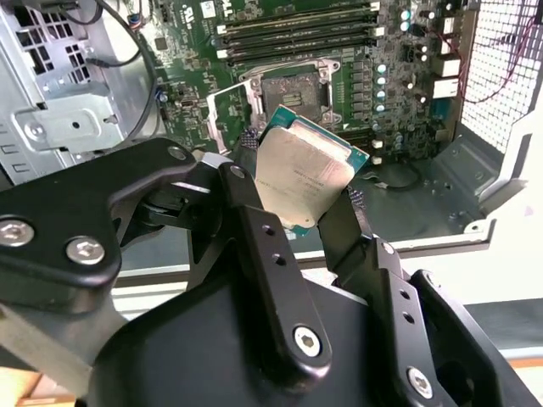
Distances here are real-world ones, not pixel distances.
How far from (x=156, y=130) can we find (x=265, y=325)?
0.365 m

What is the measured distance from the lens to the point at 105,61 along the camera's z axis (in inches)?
13.70

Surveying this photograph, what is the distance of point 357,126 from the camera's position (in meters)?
0.373

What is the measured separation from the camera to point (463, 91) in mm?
318

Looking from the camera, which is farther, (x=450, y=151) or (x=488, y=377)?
(x=450, y=151)

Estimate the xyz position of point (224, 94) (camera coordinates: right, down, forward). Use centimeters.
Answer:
(-4.8, -11.3, 35.4)

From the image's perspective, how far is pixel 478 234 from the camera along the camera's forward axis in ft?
0.880

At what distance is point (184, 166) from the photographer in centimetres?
10.1

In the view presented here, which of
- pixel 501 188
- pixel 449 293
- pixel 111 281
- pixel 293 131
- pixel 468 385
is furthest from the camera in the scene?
pixel 501 188

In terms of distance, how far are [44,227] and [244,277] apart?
0.041 metres

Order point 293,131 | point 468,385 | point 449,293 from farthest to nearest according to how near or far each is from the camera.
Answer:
1. point 293,131
2. point 449,293
3. point 468,385

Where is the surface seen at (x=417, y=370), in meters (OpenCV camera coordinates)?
(0.031, 0.035, 0.069)

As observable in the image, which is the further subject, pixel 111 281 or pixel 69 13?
pixel 69 13

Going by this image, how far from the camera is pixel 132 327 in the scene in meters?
0.059

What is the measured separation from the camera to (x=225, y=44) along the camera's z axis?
0.316m

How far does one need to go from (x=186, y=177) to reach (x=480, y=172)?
27.1 cm

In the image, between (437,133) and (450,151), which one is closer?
(450,151)

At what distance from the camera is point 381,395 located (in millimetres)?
67

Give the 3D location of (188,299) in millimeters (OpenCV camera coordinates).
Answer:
(-16, 20, 68)

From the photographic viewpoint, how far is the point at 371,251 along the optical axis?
11.6 centimetres

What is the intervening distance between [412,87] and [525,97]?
0.128m

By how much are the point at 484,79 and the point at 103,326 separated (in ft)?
1.094
